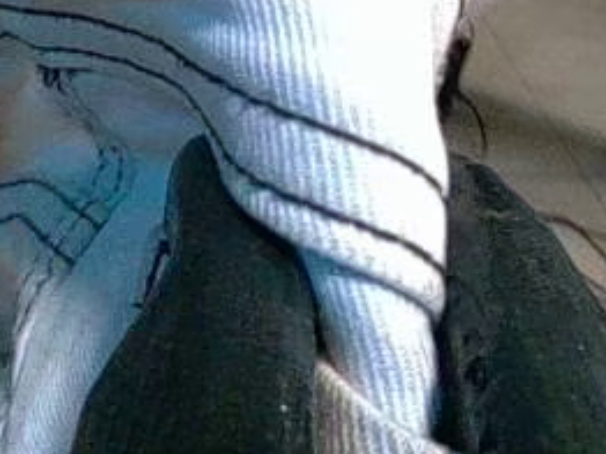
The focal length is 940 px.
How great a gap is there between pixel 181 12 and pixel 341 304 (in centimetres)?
2.6

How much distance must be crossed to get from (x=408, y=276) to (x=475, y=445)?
1.2cm

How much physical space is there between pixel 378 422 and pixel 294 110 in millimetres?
22

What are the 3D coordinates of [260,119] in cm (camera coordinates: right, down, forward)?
(-0.3, -0.8, 6.8)

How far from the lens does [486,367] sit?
2.56 inches

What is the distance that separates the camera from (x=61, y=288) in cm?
11.1

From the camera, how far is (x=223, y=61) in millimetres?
69

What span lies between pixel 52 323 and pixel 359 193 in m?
0.06

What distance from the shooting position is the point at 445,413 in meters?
0.07

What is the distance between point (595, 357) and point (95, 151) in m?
0.06

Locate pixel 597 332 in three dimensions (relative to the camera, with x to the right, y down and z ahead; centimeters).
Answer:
(2.1, 0.7, 6.8)

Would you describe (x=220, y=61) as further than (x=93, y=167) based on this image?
No

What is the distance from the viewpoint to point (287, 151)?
67 mm

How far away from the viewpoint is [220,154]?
0.238ft

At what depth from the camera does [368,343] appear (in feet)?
0.22

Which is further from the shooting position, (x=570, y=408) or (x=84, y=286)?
(x=84, y=286)

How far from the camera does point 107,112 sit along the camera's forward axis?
3.88 inches

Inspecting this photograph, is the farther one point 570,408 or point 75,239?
point 75,239

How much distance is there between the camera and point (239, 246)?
0.07 metres

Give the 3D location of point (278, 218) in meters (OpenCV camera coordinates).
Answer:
(-0.002, -0.001, 0.067)
